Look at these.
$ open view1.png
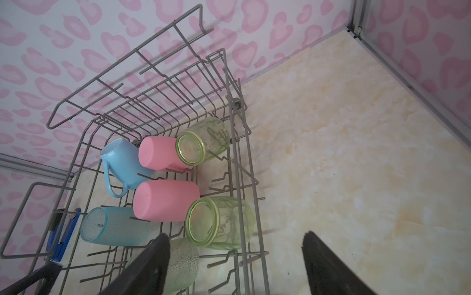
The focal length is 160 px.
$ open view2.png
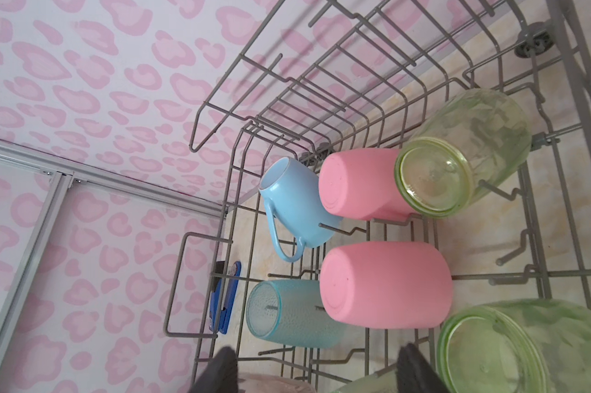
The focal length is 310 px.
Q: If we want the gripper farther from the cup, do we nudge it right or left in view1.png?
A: right
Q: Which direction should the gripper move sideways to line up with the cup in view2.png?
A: right
